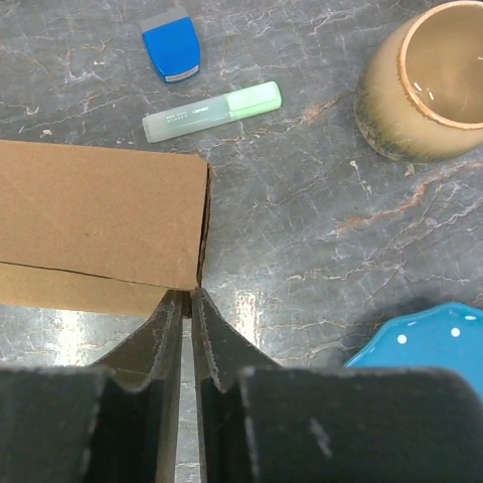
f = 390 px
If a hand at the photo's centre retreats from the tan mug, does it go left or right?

left

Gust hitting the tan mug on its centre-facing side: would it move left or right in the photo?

right

